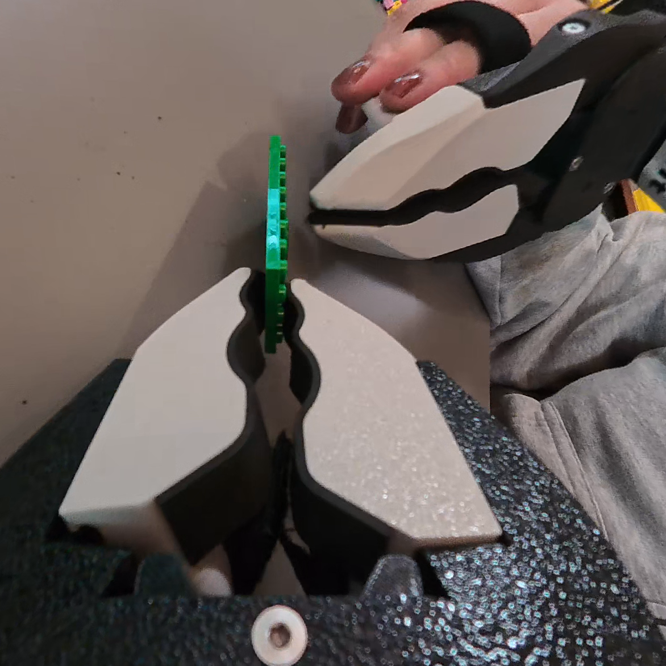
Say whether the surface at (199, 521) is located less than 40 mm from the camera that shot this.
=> Nope
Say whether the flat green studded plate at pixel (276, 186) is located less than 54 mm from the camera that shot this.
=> Nope
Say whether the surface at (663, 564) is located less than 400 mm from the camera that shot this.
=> Yep
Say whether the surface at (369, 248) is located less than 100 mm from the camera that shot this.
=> Nope
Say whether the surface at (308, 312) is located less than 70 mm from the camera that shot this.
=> Nope
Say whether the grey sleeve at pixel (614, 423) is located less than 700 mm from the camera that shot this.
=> Yep
